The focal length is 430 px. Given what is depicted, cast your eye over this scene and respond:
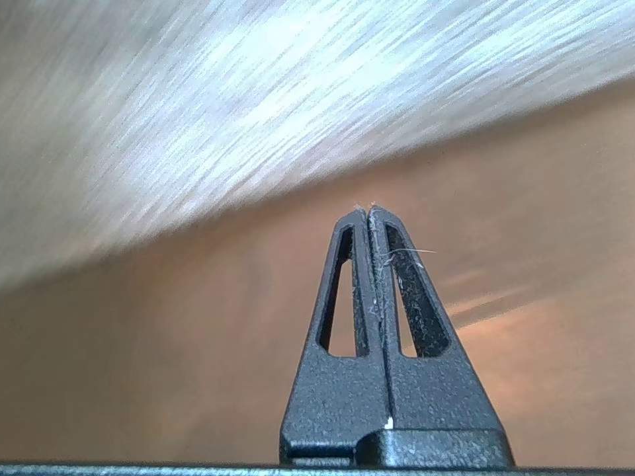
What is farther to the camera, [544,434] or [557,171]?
[544,434]

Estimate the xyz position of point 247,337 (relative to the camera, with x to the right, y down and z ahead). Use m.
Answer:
(-0.057, 0.082, 0.351)

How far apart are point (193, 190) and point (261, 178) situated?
49 mm

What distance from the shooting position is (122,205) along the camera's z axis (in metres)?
0.308

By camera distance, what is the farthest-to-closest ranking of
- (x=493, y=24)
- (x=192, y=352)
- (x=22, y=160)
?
(x=192, y=352) → (x=22, y=160) → (x=493, y=24)

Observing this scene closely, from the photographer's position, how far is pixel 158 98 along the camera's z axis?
27.7 centimetres

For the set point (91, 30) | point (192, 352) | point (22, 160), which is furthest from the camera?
point (192, 352)

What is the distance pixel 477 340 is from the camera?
0.317 m

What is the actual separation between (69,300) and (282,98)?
253 mm

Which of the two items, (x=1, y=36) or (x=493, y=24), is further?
(x=1, y=36)

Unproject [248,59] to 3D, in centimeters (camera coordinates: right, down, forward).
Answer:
(-4.2, -10.8, 26.0)

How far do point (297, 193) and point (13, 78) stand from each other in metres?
0.200

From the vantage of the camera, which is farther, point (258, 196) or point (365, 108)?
point (258, 196)

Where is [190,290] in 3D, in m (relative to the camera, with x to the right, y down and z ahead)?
(-0.101, 0.042, 0.342)

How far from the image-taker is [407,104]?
10.05 inches

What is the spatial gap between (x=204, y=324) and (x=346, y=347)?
4.64 inches

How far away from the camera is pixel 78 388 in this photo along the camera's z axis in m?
0.404

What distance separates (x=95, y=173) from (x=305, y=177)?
148 millimetres

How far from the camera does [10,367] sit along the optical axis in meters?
0.407

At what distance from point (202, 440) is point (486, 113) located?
0.372 metres

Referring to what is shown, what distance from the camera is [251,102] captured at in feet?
0.883

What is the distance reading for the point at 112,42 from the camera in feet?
0.878

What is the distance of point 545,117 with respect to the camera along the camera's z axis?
0.252 m
